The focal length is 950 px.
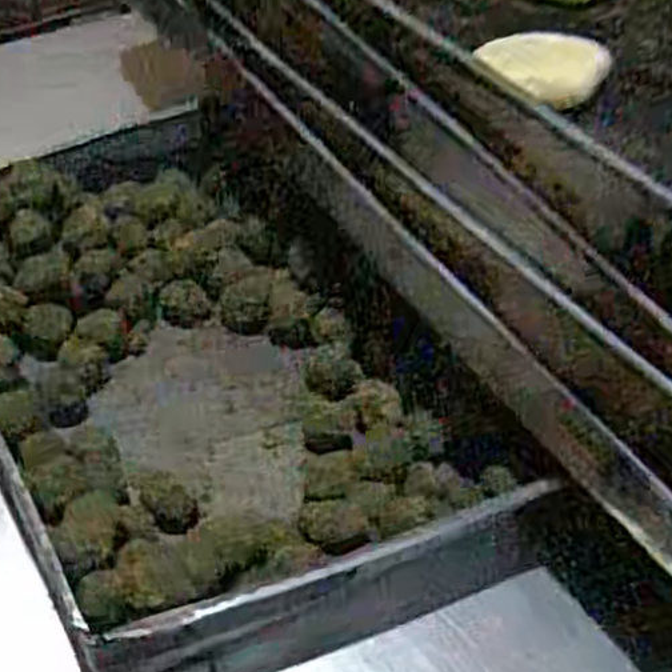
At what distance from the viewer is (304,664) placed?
19.22 inches

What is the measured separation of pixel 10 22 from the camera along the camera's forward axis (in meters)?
0.75

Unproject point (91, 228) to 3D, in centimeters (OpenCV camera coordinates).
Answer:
(-16.7, -7.1, 65.2)

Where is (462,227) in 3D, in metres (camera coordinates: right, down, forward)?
(0.061, -0.051, 0.492)

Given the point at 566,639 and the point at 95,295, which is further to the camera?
the point at 95,295

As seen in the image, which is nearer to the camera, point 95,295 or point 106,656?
point 106,656

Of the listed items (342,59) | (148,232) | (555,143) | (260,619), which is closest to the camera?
(555,143)

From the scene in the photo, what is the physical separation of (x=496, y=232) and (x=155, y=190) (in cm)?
29.6

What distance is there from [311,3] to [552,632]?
35.8 centimetres

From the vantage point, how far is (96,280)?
63.8 cm

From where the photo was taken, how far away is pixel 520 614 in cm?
52.2

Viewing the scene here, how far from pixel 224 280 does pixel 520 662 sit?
1.055ft

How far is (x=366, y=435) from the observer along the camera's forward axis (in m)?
0.58

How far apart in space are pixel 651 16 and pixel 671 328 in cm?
34.0

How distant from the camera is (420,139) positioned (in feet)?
1.65

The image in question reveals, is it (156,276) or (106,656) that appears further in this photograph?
(156,276)

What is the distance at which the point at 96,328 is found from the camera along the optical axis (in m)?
0.62

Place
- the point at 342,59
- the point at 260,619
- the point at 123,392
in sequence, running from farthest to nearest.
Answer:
the point at 123,392 > the point at 342,59 > the point at 260,619

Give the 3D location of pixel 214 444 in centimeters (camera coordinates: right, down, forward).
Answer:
(-7.7, 6.8, 58.6)

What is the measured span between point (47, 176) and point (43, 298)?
0.09m

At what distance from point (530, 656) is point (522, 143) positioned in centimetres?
26.5

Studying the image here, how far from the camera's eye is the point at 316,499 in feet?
1.79

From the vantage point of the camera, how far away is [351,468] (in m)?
0.56
